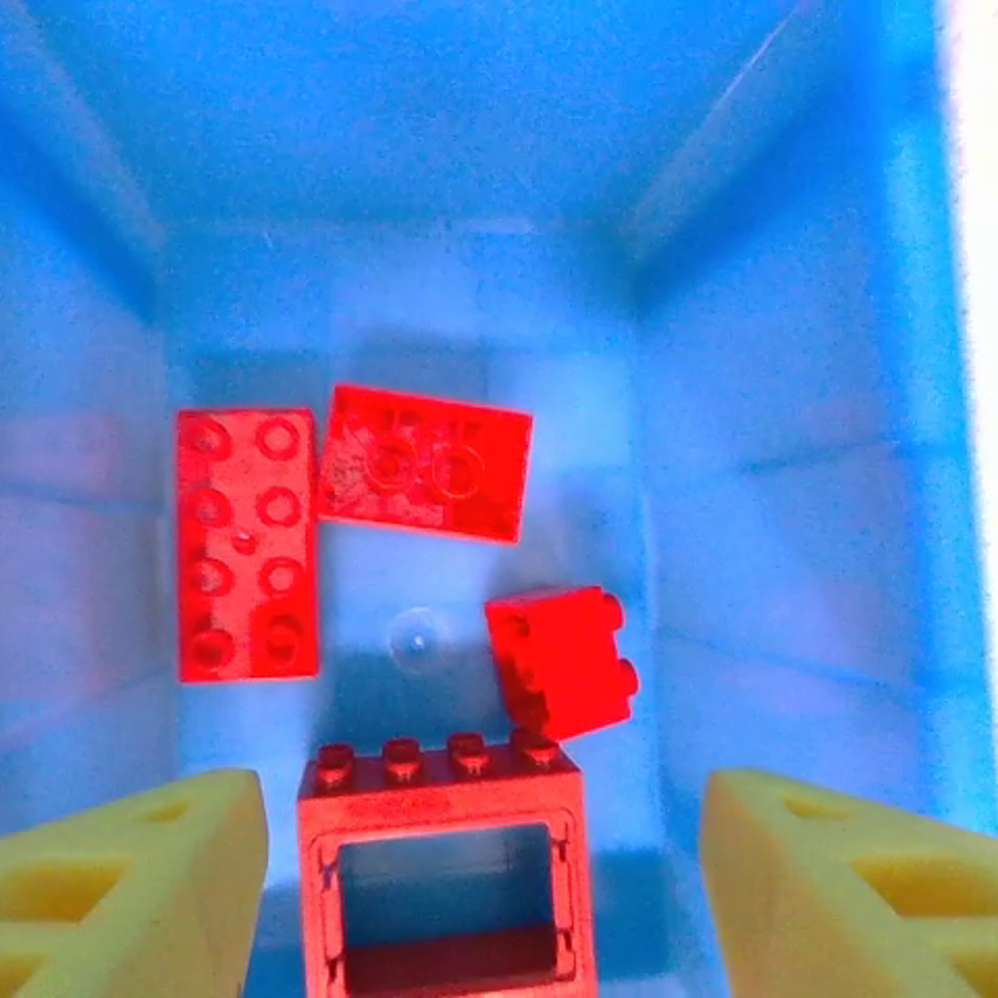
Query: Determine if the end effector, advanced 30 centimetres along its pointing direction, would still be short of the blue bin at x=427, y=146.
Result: no
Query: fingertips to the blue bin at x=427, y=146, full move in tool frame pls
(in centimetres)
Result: Using the gripper's own axes, the move from the fingertips to the blue bin at x=427, y=146 is 1.1 centimetres left, 6.5 centimetres up and 12.4 centimetres forward.
